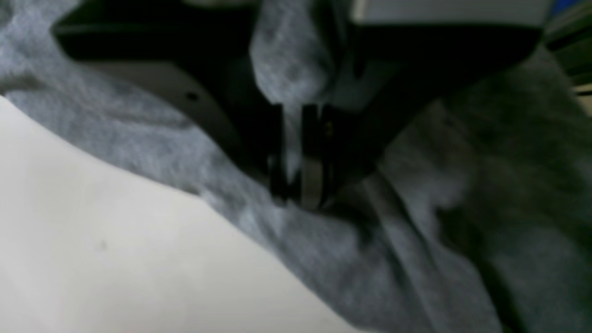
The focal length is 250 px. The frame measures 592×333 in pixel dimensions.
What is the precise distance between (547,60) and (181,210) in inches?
8.77

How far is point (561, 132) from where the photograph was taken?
13.3 cm

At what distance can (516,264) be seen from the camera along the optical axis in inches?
5.86

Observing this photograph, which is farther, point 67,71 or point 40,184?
point 40,184

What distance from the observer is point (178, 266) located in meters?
0.158

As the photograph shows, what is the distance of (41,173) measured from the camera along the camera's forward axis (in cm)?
15.5

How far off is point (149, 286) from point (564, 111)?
261mm

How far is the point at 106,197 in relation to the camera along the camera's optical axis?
15.5 cm

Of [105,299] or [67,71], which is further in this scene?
[105,299]

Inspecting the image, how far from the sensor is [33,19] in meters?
0.129

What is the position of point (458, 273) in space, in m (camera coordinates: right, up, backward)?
(0.088, -0.058, -0.138)

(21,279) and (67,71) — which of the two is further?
(21,279)

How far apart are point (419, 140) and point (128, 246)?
7.26 inches

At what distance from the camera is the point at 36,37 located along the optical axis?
129 millimetres

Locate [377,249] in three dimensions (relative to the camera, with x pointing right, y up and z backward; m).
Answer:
(0.045, -0.046, -0.140)

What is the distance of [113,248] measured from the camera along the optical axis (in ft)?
0.517

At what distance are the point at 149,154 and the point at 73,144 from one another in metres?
0.047

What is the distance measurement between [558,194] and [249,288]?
0.619 feet

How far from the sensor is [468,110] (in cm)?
14.2

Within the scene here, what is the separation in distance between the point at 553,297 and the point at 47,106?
1.050 ft

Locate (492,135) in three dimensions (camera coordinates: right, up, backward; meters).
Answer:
(0.111, 0.018, -0.143)
